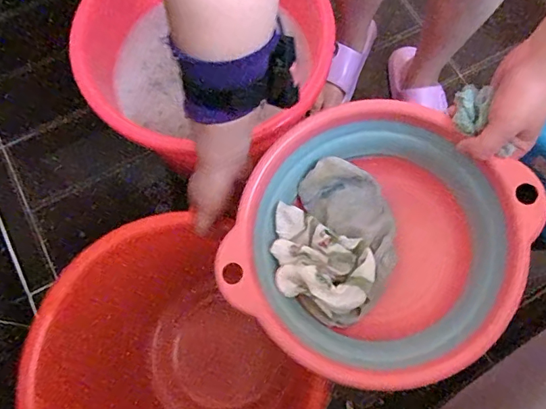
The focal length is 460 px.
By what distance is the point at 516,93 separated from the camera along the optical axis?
38.9 centimetres

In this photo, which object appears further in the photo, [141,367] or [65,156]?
[65,156]

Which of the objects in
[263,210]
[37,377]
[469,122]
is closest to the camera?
[469,122]

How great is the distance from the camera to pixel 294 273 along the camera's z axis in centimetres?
47.6

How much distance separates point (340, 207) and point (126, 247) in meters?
0.26

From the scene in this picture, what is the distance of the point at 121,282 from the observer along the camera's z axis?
1.883ft

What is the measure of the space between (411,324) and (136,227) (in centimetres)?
34.4

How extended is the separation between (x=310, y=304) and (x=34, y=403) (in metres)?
0.32

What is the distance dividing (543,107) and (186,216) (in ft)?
1.33

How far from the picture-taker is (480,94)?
1.395ft

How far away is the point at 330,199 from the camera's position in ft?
1.71

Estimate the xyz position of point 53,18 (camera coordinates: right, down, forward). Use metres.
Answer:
(-0.554, -0.471, 1.220)

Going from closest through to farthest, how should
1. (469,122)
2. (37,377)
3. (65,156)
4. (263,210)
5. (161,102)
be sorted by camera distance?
(469,122)
(263,210)
(37,377)
(161,102)
(65,156)

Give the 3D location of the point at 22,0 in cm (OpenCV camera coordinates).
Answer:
(-58.4, -47.9, 113.5)

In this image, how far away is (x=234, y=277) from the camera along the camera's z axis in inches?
17.33

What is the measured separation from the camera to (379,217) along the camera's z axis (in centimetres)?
49.2

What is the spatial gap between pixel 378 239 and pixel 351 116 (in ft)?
0.43

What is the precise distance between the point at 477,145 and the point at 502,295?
0.14 m

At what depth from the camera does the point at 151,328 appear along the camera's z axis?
57.7 centimetres

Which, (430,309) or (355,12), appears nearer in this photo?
(430,309)

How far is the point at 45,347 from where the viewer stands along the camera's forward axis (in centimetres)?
54.2

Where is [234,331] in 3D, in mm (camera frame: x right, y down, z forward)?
(-47, 157, 580)

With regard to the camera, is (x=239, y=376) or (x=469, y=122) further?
(x=239, y=376)
